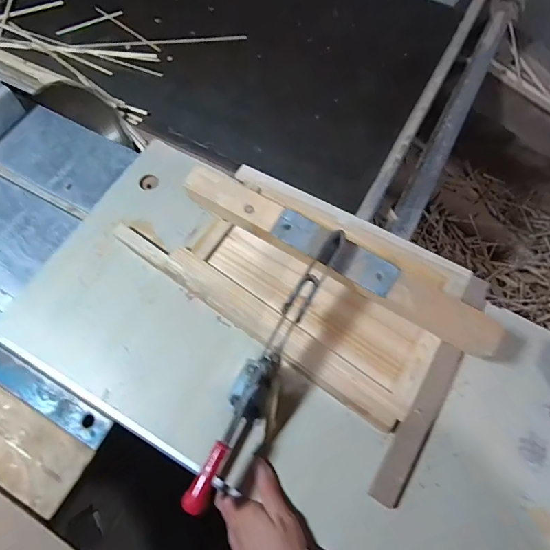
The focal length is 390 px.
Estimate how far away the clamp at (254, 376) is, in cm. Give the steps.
Edge pixels: (335, 230), (206, 510)
Actual span ~ 37.8 cm
Span in the image = sqrt((335 - 206)**2 + (510 - 230)**2) = 308 px
Depth = focal length * actual span / span in the image = 390 * 37.8 / 308 = 47.9 cm
